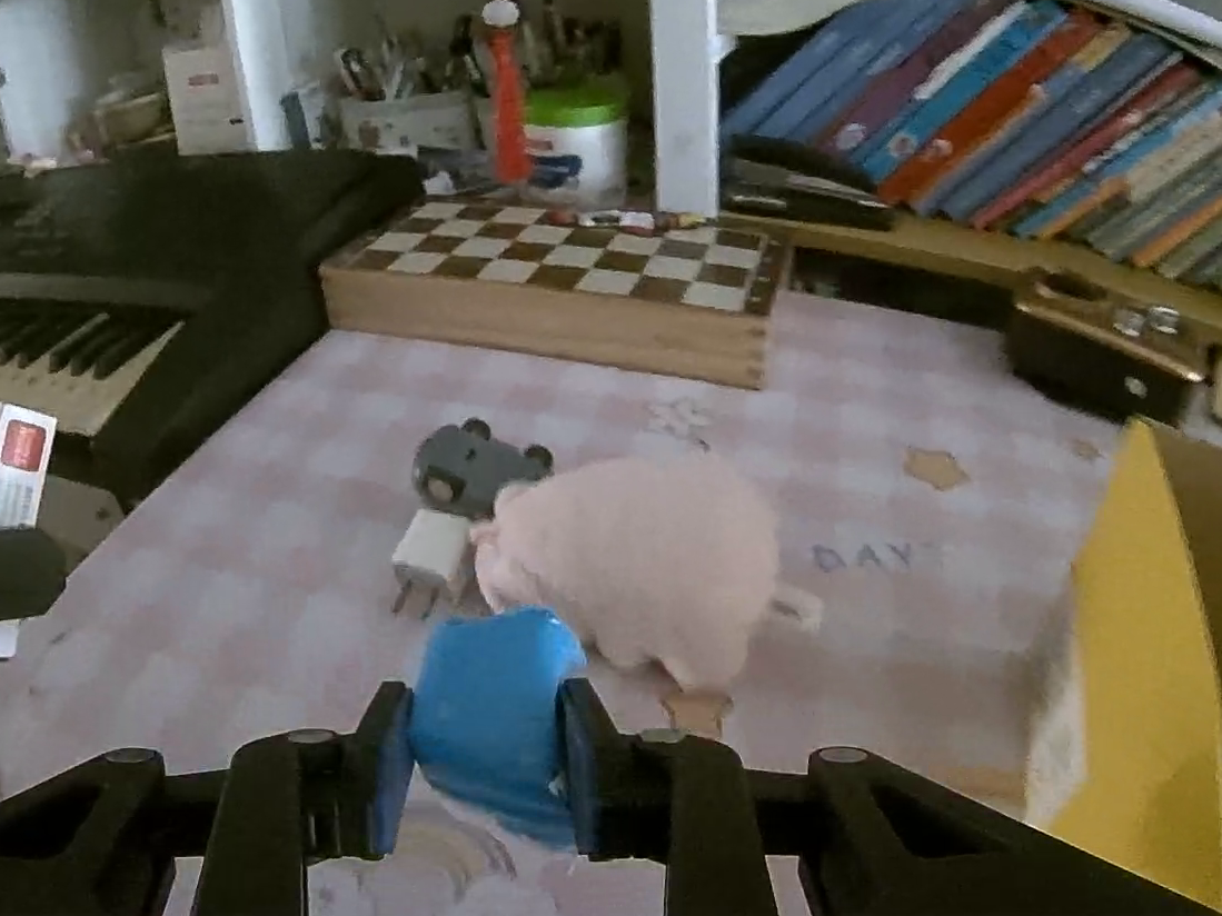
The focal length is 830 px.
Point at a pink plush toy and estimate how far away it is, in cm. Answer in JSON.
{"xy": [653, 557], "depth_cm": 27.6}
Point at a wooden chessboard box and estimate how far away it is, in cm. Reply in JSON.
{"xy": [678, 301], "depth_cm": 44.1}
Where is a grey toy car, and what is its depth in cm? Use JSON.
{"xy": [462, 467], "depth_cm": 34.1}
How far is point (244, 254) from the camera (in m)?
0.564
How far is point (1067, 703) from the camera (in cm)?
22.4
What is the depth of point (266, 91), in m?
0.715
